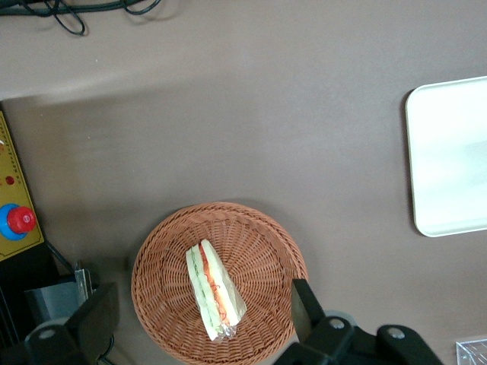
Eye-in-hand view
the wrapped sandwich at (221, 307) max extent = 15.4 cm
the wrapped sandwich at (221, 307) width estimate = 6.5 cm
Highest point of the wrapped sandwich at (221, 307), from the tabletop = 12.9 cm
